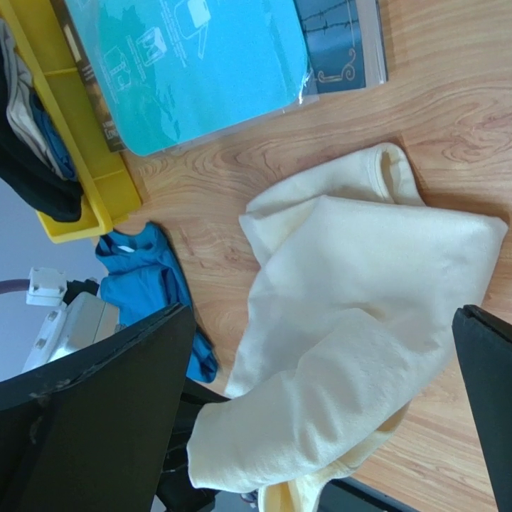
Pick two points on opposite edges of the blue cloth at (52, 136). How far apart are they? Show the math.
Actual span ≈ 10.1 cm
Opposite edges: (31, 95), (74, 180)
Span in the image = √((74 - 31)² + (180 - 95)²) = 95 px
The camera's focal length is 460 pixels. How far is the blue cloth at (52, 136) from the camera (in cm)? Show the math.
Depth = focal length · actual span / span in the image = 460 · 10.1 / 95 = 48.9 cm
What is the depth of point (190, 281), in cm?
59.1
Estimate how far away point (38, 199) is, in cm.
51.3
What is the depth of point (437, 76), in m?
0.264
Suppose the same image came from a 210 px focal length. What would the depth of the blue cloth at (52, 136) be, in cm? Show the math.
Depth = focal length · actual span / span in the image = 210 · 10.1 / 95 = 22.3 cm
